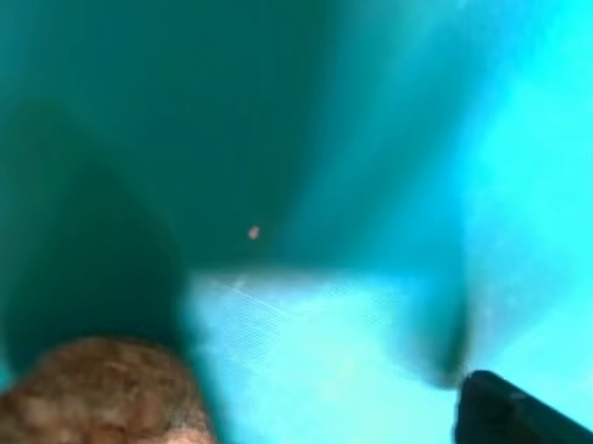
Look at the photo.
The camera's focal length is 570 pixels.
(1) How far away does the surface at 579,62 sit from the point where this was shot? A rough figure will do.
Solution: 0.08 m
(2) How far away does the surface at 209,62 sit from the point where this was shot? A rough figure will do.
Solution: 0.07 m
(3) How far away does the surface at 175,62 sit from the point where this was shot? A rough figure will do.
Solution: 0.07 m
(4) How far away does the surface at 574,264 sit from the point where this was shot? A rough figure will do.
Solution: 0.10 m
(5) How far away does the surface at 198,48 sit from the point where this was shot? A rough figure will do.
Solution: 0.07 m
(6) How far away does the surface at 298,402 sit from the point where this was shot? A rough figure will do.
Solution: 0.11 m
